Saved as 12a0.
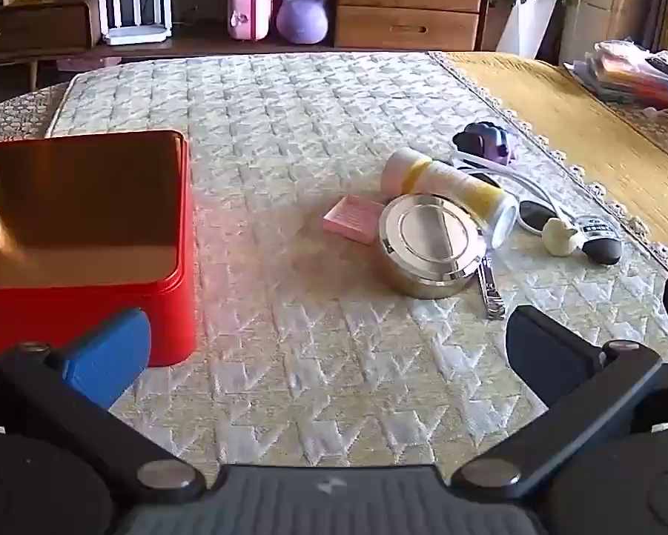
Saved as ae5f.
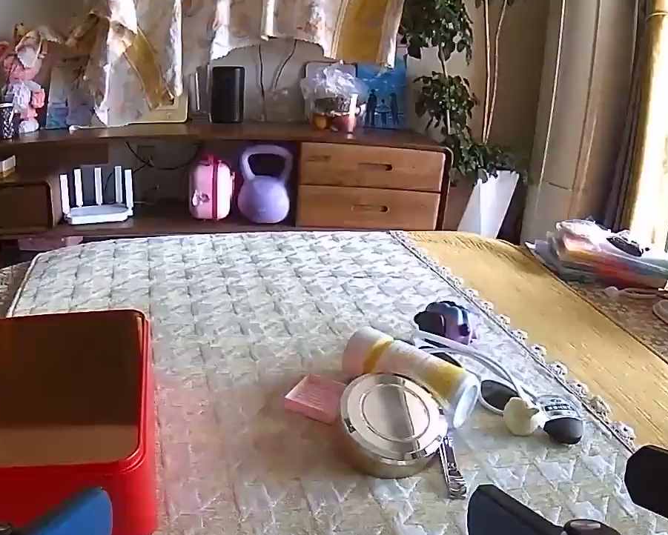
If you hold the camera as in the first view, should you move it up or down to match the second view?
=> Up.
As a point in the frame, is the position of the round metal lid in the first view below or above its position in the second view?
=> Above.
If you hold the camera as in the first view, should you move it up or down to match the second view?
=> Up.
